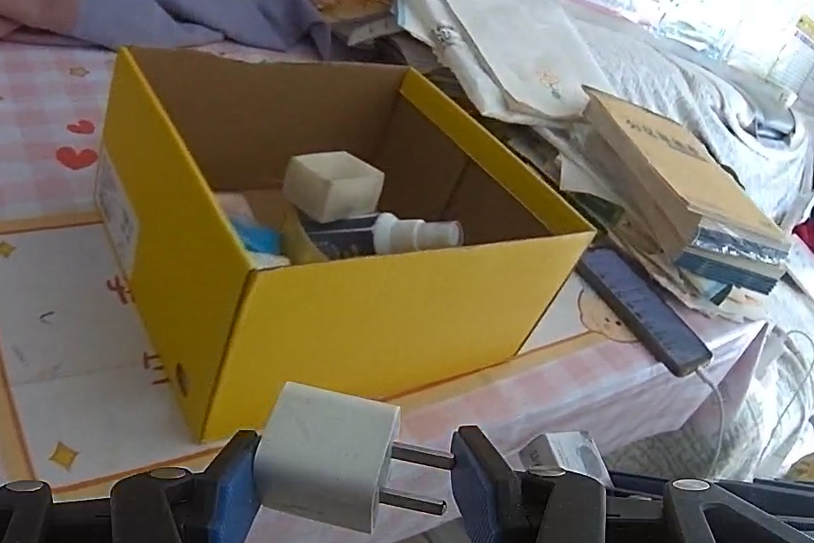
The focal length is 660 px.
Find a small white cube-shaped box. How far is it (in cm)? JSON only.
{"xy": [333, 187], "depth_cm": 40.0}
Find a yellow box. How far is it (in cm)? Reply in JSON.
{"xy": [451, 327], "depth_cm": 37.0}
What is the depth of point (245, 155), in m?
0.479
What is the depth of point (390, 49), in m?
0.802
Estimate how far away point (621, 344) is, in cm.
53.0
